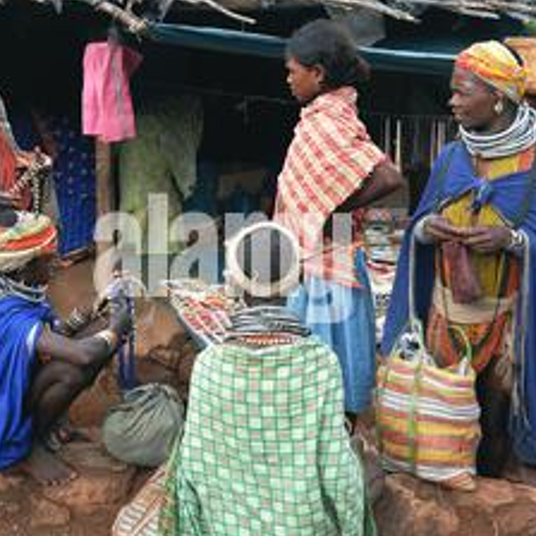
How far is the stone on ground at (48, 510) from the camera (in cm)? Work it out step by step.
Edges: (31, 513), (70, 513)
Actual size ≈ 15.3 cm
Size in the image = 70 − 31 = 39 px
Focal length ≈ 890 px
Distance = focal length × actual size / size in the image = 890 × 15.3 / 39 = 349.2 cm
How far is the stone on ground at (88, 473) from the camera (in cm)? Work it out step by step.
Edges: (60, 455), (126, 496)
Actual size ≈ 30.8 cm
Size in the image = √((126 − 60)² + (496 − 455)²) = 78 px
Distance = focal length × actual size / size in the image = 890 × 30.8 / 78 = 351.4 cm
